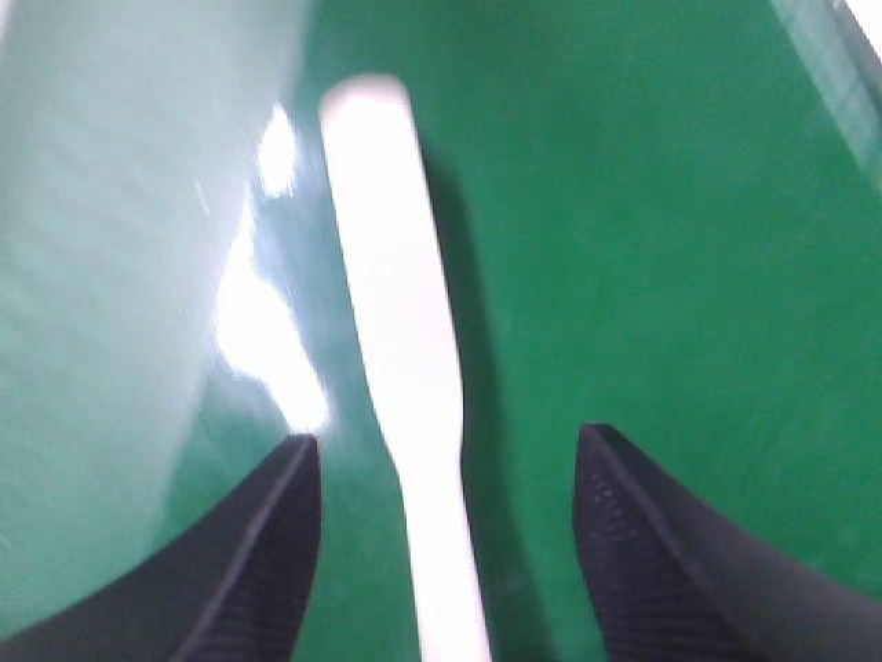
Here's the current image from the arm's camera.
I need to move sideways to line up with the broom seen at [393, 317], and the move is 0.018 m to the left.
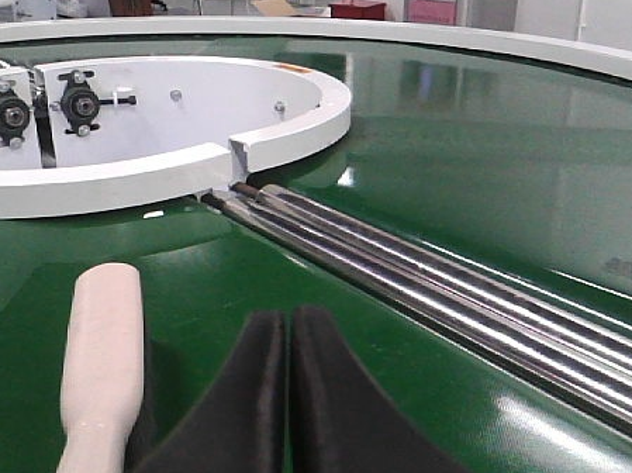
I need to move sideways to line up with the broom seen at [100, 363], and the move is 0.082 m to the left.
